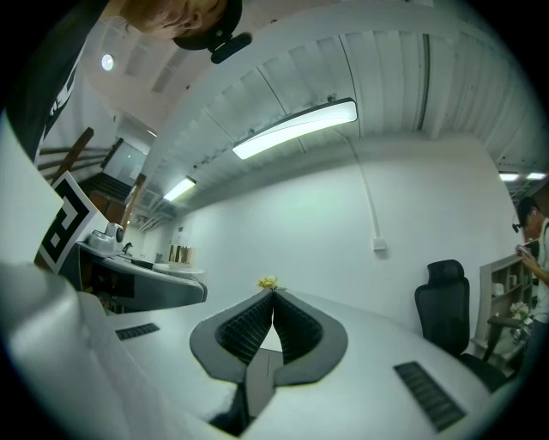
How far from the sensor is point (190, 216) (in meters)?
2.60

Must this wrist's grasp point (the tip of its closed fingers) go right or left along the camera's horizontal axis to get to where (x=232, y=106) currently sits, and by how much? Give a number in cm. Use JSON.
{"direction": "left", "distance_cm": 45.0}

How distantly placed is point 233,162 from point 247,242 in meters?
1.28

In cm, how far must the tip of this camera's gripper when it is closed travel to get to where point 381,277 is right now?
110.7

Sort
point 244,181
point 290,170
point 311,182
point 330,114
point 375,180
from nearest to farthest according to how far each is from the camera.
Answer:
point 330,114 < point 375,180 < point 311,182 < point 290,170 < point 244,181

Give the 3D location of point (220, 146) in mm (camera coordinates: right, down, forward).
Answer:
(-757, -1004, 1602)

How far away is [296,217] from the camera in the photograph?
133.8 cm

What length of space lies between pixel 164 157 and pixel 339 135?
2.68 metres

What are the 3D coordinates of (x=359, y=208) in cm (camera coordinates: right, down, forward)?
(77.4, -8.7, 105.0)

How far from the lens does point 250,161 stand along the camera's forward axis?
189.8 centimetres

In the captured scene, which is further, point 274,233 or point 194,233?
point 194,233

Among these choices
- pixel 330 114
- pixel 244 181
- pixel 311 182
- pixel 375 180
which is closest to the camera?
pixel 330 114

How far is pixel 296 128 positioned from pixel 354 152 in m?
0.81

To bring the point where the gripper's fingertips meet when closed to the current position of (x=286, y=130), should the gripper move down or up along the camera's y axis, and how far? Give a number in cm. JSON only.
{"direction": "up", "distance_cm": 84.6}

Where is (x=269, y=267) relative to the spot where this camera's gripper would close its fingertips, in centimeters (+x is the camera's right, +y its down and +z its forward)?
(-4.3, 44.6, 114.1)

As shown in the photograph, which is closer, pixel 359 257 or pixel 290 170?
pixel 359 257

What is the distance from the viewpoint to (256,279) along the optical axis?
1263 millimetres

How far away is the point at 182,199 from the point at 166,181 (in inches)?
29.62

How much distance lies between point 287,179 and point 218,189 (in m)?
1.54

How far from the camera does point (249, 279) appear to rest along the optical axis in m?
1.30

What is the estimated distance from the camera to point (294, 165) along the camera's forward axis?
1.67 m

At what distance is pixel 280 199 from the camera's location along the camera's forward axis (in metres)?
1.54

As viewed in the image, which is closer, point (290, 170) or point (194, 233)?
point (290, 170)

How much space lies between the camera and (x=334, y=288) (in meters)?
0.90

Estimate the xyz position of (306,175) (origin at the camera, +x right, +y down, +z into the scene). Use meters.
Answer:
(0.387, -0.513, 1.500)

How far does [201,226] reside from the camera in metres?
2.21

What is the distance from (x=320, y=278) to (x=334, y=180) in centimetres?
100.2
